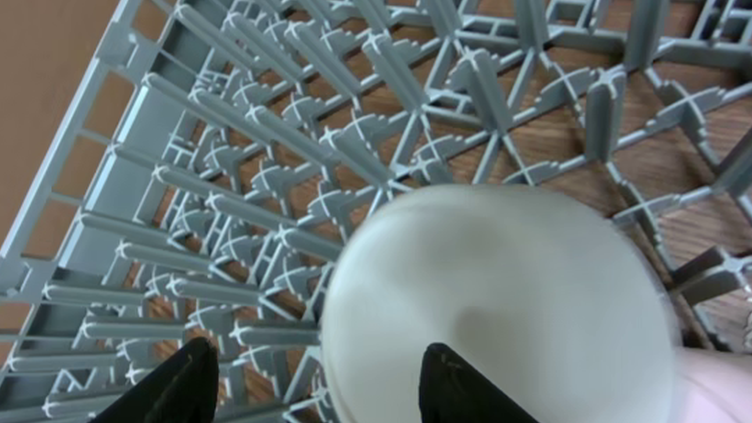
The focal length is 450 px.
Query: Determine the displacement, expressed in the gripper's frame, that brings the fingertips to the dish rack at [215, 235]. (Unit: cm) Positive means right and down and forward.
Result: (-7.7, 9.8, 21.9)
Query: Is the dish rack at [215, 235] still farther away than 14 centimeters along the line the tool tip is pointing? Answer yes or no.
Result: Yes.
